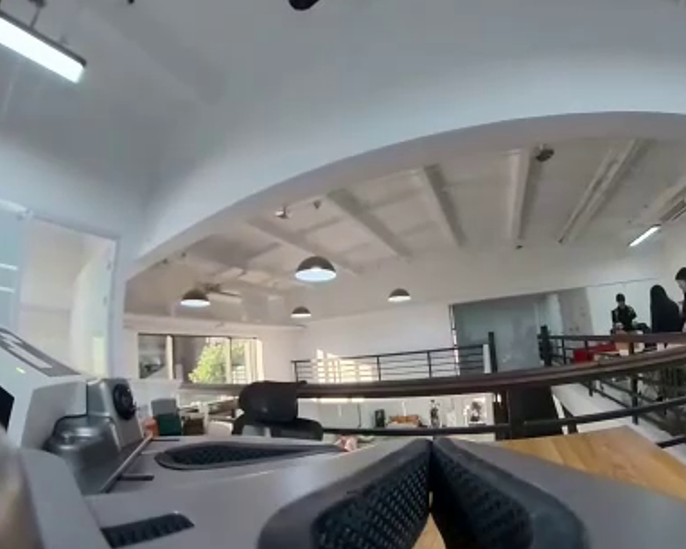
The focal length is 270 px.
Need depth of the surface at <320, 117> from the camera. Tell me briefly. The depth at the surface at <320, 117> is 1.82 m.
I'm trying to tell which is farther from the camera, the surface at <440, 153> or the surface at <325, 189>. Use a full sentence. From the camera's viewpoint, the farther of the surface at <440, 153> and the surface at <325, 189> is the surface at <325, 189>.
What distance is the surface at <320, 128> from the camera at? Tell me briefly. The depth of the surface at <320, 128> is 1.80 m.
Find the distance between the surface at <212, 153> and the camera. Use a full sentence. The distance from the camera to the surface at <212, 153> is 2.45 m.
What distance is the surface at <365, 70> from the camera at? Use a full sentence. From the lens, the surface at <365, 70> is about 1.70 m away.
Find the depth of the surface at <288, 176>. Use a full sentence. From the lens, the surface at <288, 176> is about 1.88 m away.
